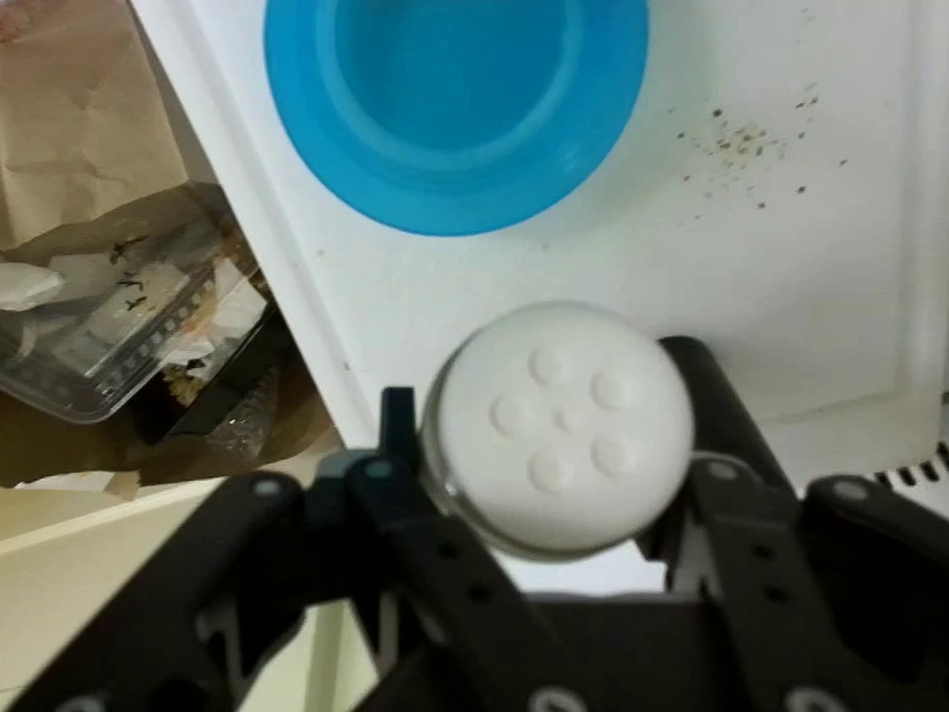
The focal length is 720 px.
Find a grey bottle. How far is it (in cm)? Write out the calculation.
Position in the image: (564, 427)
Edges: (456, 352), (664, 509)
Apparent span = sqrt((664 - 456)^2 + (509 - 352)^2) = 261 px
True span: about 4.0 cm
Depth = focal length * true span / apparent span = 720 * 4.0 / 261 = 11.0 cm
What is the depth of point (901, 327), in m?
0.33
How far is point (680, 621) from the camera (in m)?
0.09
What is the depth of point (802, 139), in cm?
28.4
